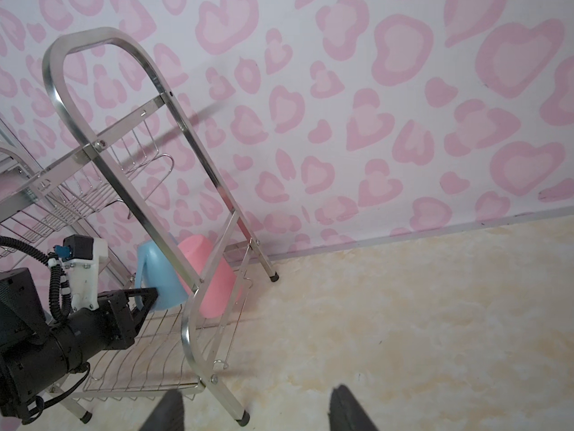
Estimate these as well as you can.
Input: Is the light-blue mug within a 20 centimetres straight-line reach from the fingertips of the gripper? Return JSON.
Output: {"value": false}
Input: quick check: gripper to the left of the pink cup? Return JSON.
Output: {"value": false}
